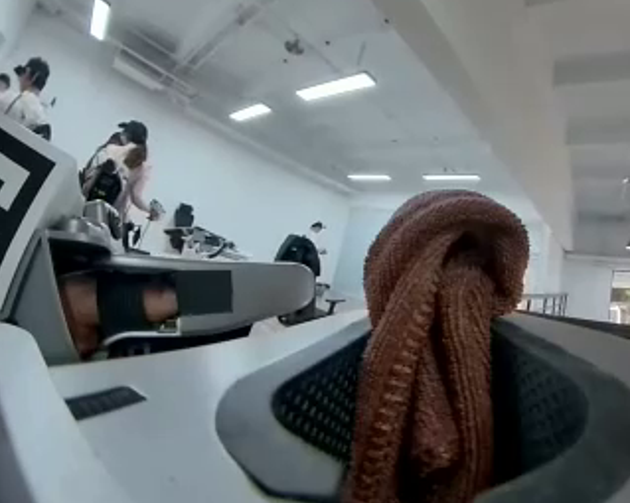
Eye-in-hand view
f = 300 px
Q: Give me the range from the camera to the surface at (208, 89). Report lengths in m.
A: approximately 5.834m
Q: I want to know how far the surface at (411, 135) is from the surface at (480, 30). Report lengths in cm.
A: approximately 449.8cm
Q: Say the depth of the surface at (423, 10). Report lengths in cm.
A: approximately 93.5cm
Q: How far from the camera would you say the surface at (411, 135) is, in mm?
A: approximately 5477mm
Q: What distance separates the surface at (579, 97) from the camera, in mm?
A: approximately 2399mm
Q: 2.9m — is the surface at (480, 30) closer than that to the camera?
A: yep
